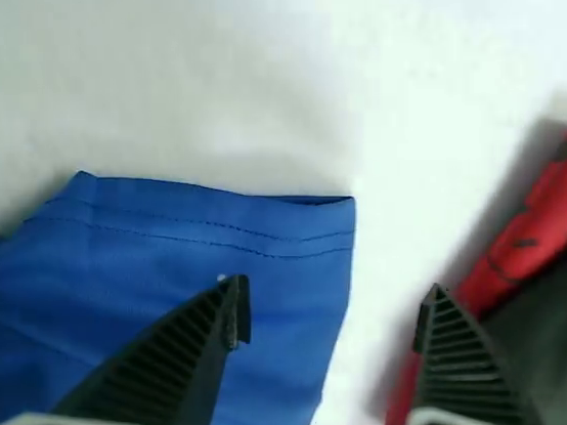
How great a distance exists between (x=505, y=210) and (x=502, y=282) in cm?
2.7

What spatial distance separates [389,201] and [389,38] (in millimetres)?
55

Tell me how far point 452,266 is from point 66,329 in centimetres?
14.7

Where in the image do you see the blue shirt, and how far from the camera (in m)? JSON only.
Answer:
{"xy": [195, 257], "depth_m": 0.169}

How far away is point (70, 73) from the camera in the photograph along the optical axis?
0.15 meters

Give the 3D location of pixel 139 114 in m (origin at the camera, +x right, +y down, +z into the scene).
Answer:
(-0.048, -0.033, 0.155)

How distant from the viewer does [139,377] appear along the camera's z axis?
8.9 cm

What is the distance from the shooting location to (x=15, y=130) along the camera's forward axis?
15.4 cm

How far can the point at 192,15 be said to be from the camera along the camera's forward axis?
0.15 meters

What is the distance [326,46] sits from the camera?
0.15 m

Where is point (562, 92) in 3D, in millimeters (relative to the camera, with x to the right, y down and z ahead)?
(95, -41, 164)

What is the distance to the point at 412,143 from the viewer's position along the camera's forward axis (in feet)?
0.54

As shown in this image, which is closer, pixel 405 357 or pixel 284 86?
pixel 284 86

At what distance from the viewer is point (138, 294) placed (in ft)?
0.56

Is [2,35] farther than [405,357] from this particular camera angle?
No

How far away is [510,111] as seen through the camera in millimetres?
164

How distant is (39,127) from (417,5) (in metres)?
0.13
